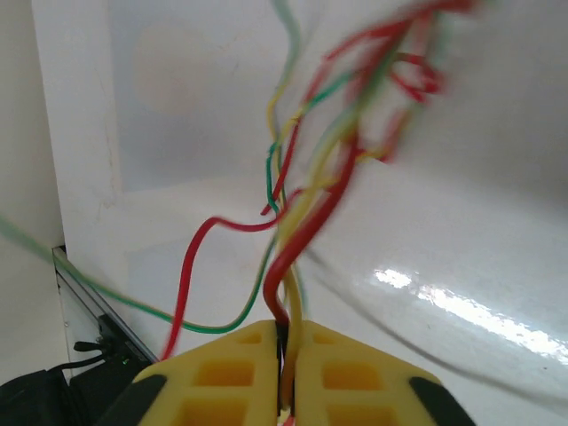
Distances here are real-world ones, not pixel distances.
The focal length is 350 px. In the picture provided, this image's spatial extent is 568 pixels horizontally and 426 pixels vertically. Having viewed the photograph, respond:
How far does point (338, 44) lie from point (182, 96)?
0.426ft

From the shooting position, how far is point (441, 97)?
12.7cm

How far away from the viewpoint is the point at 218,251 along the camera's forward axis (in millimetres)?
247

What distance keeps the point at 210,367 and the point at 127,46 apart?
28.9cm

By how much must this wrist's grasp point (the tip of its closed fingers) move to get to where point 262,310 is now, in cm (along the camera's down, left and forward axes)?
(2.9, 1.4, 13.2)

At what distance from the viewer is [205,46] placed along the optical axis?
8.42 inches

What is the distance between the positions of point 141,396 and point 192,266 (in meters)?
0.224

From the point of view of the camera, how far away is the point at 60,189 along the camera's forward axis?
49.2cm

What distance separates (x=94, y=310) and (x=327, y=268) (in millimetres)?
440

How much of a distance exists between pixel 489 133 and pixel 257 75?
11.9 cm

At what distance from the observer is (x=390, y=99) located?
0.462 ft

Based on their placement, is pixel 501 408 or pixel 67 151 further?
pixel 67 151

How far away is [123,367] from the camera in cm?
38.3

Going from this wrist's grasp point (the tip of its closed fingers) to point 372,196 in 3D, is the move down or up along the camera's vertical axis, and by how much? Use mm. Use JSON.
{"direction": "up", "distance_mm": 41}

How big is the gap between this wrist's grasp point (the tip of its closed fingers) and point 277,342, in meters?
0.017

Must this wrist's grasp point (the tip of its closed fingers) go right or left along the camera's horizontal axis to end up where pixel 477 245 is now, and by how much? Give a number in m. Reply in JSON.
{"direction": "right", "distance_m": 0.071}

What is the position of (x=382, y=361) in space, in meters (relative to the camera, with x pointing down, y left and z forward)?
(0.030, -0.020, 0.069)

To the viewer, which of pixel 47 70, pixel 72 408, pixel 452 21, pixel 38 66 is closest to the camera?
pixel 452 21

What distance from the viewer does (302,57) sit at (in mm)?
166

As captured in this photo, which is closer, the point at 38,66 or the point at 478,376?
the point at 478,376

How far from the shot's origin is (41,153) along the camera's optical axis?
538mm

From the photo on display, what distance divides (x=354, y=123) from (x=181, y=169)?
15.1 centimetres

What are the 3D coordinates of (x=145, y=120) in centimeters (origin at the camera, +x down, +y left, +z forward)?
(-7.6, 11.1, 28.4)

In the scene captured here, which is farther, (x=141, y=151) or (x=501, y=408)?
(x=141, y=151)

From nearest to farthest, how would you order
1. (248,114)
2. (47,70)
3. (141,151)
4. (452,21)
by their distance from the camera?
(452,21), (248,114), (141,151), (47,70)

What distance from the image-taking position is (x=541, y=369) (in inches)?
4.78

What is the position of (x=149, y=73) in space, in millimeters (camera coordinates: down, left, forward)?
(-107, 101, 265)
